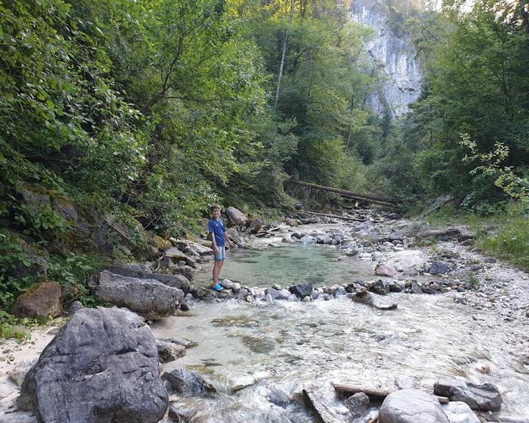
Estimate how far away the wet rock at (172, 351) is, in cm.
394.1
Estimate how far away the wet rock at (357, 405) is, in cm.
310.9
